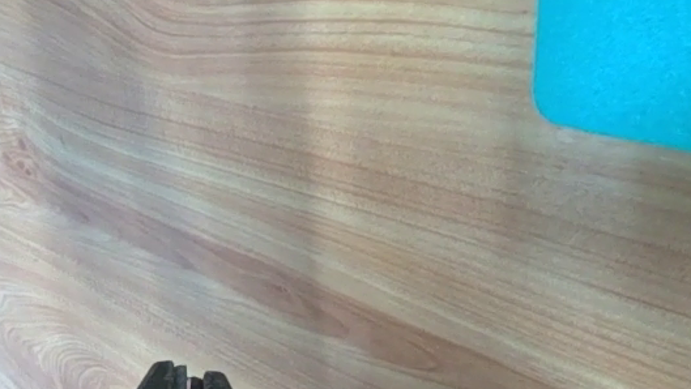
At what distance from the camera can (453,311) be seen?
0.615ft

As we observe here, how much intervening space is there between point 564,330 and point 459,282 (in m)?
0.024

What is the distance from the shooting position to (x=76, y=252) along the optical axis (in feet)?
1.011

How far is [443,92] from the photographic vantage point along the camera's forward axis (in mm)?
172

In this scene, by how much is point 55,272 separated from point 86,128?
0.273 feet

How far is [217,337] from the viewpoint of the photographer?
10.15 inches

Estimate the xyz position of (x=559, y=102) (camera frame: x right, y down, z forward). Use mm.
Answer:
(30, -13, 132)

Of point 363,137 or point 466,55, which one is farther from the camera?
point 363,137

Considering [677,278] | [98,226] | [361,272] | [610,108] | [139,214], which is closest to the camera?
[610,108]

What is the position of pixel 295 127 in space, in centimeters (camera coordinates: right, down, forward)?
(-1.2, -1.6, 20.3)

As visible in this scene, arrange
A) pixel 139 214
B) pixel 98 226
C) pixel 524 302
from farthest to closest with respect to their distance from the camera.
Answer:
pixel 98 226
pixel 139 214
pixel 524 302

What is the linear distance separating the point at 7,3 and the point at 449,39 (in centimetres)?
18.2

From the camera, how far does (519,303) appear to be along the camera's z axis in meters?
0.175

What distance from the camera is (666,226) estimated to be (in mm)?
150

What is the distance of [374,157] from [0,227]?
22.9cm

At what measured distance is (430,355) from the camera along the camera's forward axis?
196 mm

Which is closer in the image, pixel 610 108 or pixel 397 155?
pixel 610 108

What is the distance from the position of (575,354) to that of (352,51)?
0.076 meters

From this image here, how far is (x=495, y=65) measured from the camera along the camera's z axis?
162mm

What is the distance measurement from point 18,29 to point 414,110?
0.169 meters

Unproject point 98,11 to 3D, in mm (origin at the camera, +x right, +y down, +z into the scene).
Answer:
(-73, -54, 246)

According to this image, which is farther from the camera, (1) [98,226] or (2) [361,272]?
(1) [98,226]

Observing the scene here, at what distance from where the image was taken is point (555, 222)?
16.4 centimetres
